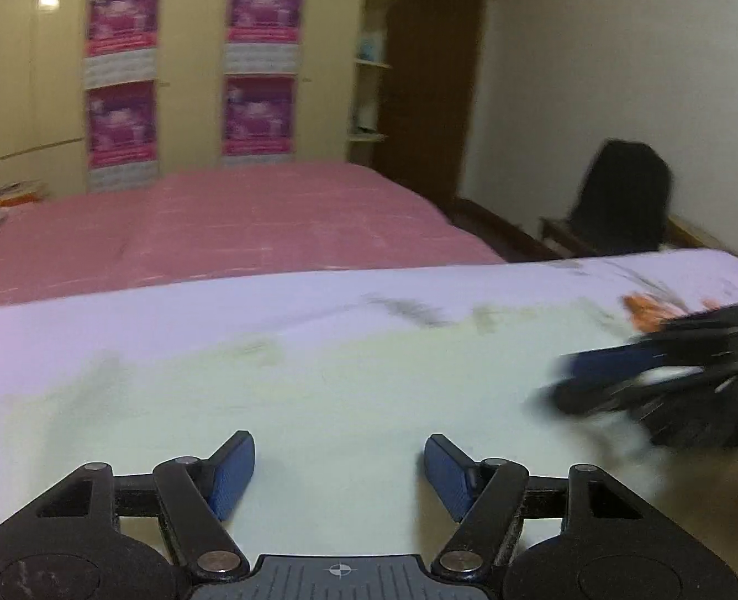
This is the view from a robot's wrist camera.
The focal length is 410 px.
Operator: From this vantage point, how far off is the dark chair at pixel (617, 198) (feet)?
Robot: 6.4 feet
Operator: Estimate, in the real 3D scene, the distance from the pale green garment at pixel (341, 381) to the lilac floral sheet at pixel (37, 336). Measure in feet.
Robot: 0.6 feet
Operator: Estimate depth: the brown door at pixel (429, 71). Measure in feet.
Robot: 9.2 feet
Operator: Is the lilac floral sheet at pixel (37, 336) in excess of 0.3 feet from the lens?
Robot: yes
